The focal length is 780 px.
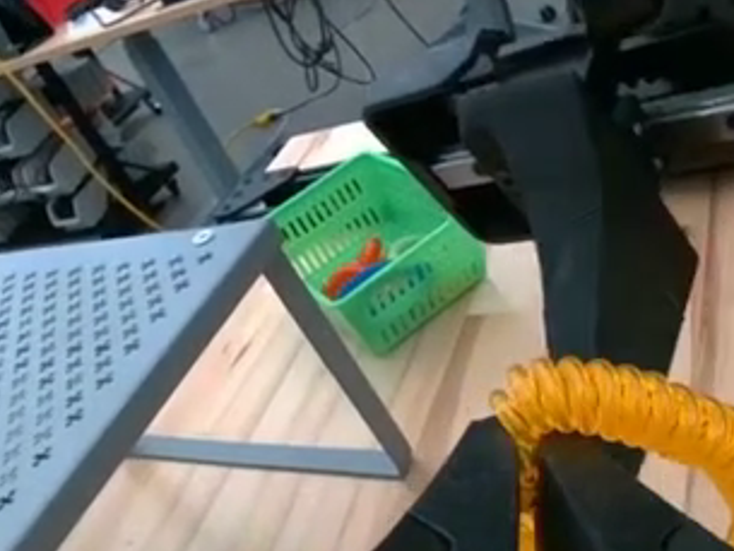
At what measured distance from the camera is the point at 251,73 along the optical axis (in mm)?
3801

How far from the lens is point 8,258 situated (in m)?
0.406

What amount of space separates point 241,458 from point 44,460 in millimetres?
215

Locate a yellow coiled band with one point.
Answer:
(677, 439)

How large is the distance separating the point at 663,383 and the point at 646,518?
0.033m

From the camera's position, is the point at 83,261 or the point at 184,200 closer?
the point at 83,261

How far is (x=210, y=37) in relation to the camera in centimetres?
471.1

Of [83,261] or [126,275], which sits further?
[83,261]

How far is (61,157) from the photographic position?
2848 mm

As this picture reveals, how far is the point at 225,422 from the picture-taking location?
49.2 centimetres

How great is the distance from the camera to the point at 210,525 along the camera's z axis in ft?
1.396

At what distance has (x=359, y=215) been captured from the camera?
1.922ft

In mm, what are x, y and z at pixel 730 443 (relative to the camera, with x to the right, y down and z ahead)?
(48, 22, 97)

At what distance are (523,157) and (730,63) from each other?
4.2 cm

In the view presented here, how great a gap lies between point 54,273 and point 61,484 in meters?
0.153

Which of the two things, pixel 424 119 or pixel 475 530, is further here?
pixel 424 119

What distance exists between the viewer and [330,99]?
318.6 cm

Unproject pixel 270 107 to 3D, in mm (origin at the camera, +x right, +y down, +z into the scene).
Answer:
(-385, -689, 3329)
